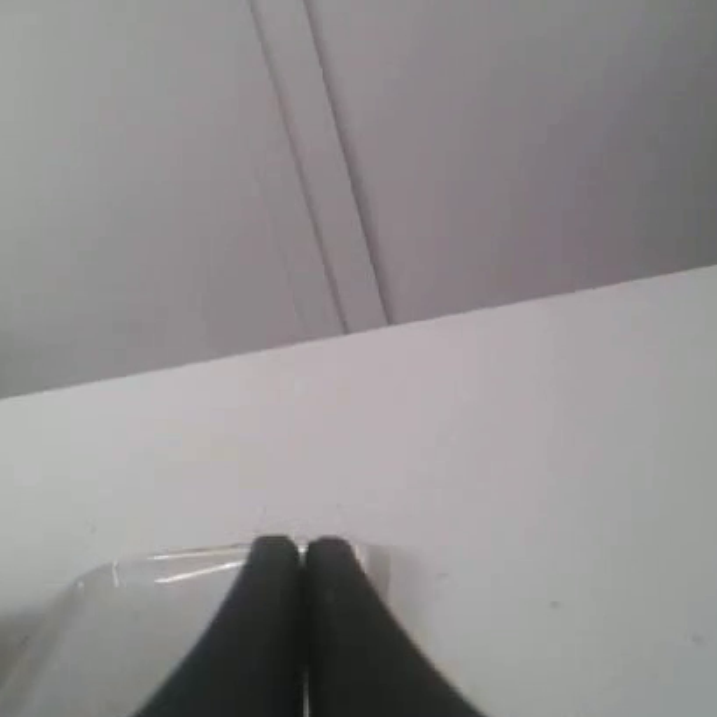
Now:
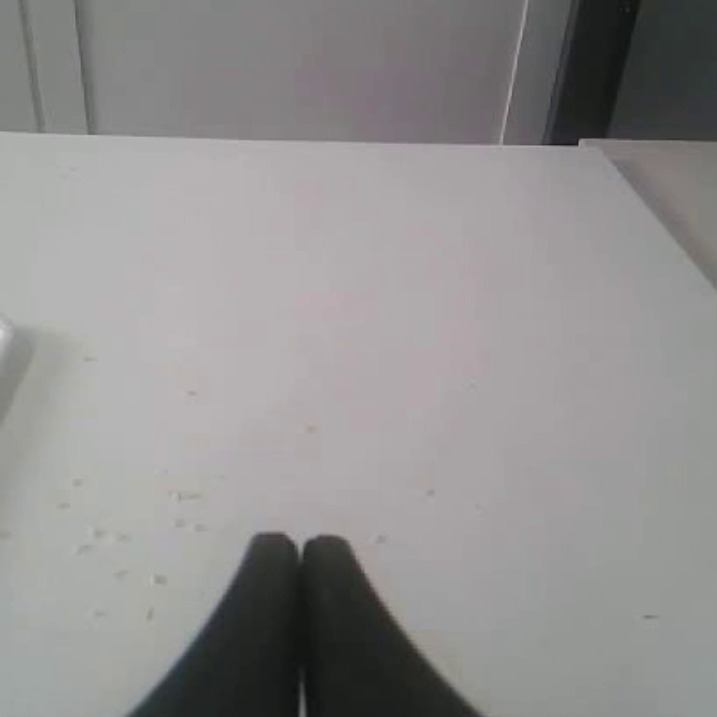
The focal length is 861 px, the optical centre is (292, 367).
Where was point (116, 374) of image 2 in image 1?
[472, 590]
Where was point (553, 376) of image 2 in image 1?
out of view
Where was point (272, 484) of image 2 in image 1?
[670, 713]
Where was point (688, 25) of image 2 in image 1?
out of view
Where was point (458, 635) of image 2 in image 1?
out of view
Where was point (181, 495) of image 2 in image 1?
out of view
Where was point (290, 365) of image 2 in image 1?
[654, 561]
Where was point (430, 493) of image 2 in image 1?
out of view
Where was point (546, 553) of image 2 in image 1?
out of view
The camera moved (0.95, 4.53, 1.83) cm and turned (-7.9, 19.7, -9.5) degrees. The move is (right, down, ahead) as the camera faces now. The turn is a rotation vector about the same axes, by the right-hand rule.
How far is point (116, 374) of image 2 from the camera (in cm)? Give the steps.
Same point in image 1: (472, 590)
Lens distortion: small
Corrected for the turn = (472, 590) rotated by (7.9, -19.7, 9.5) degrees = (144, 467)
Disparity in y = 467 − 374 = 93 px
Pixels from centre = 467 − 367 = 100 px
Depth = (focal length × move down − pixels from centre × move ahead) / disparity = (861 × 4.53 − 100 × 1.83) / 93 = (3900.33 − 183) / 93 = 3717.33 / 93 = 40.0 cm
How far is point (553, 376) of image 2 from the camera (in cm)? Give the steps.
Same point in image 1: out of view, so can't triangulate
Estimated depth ≈ 40.5 cm
